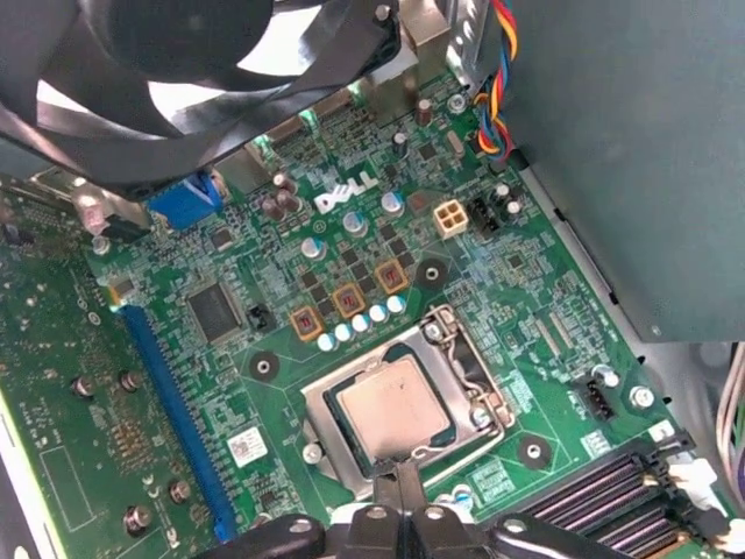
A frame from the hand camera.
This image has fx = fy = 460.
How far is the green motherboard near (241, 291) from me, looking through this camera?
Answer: Estimated at 7.3 in.
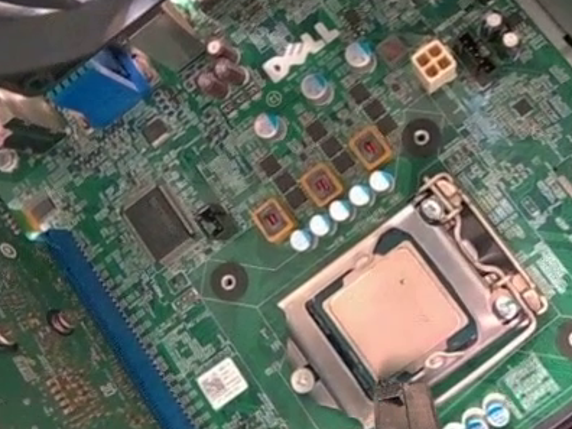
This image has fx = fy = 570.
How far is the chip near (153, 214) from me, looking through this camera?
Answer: Estimated at 7.3 in.
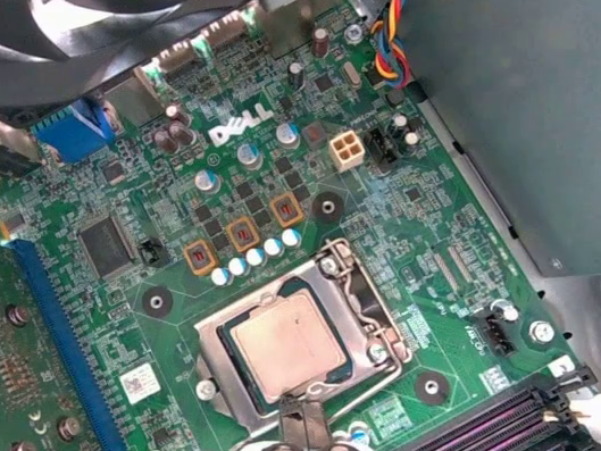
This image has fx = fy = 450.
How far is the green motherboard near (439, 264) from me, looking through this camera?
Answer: Estimated at 6.6 in.
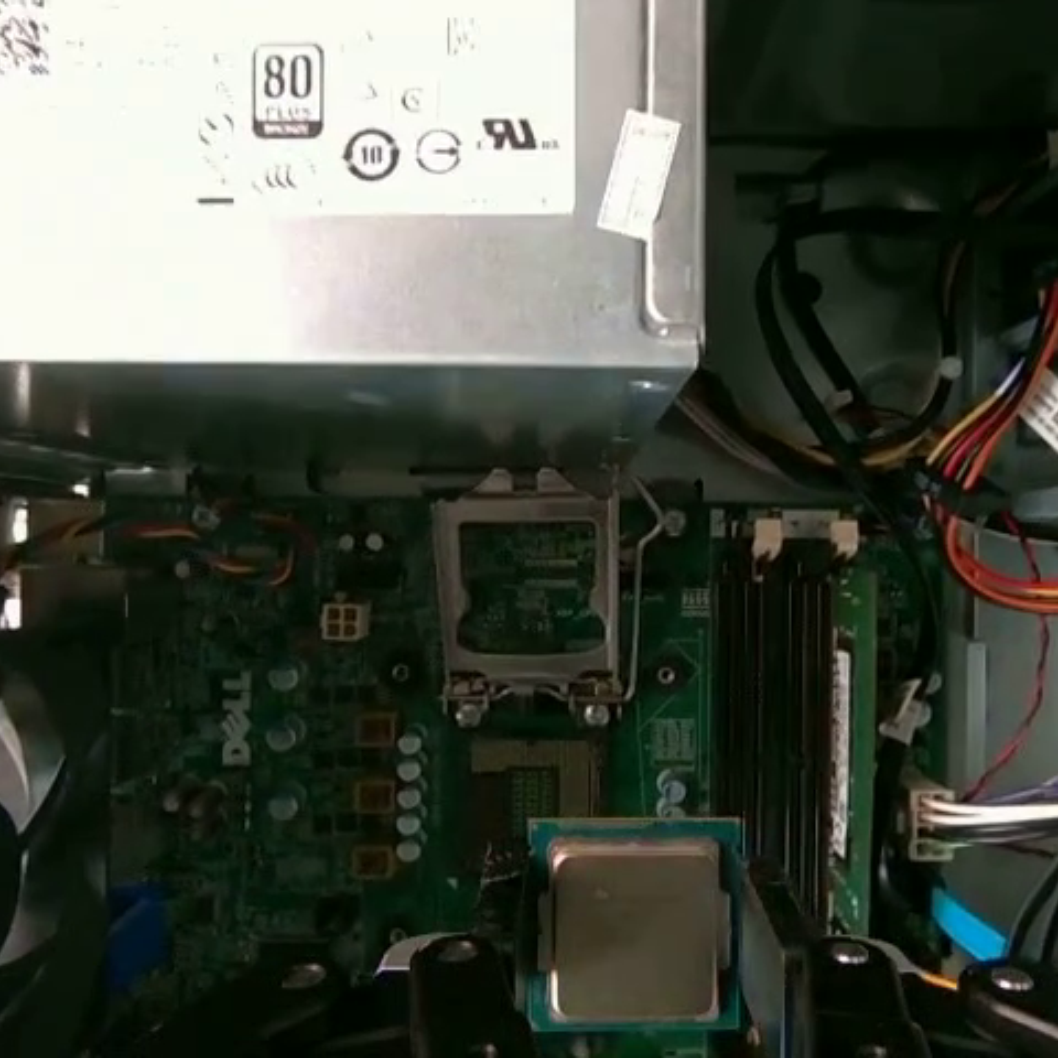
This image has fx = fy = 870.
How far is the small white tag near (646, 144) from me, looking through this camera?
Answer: Estimated at 4.2 in.
